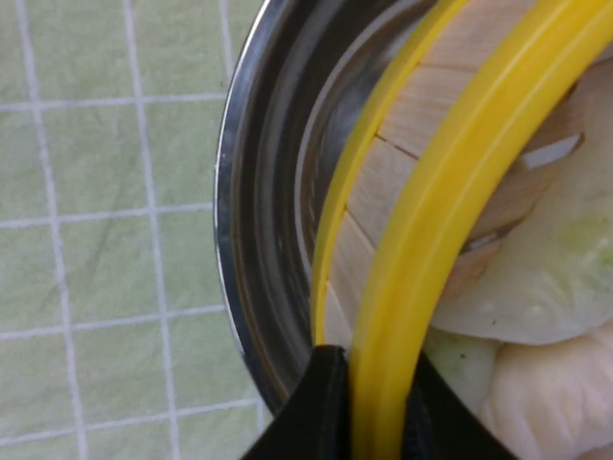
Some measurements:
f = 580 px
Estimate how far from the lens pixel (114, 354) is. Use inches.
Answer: roughly 10.7in
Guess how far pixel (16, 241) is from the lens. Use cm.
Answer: roughly 26.0cm
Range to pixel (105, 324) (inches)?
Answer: roughly 10.6in
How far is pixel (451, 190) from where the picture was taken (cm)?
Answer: roughly 7.4cm
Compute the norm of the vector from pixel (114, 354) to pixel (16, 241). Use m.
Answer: roughly 0.065m
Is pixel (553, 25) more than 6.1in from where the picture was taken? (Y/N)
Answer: N
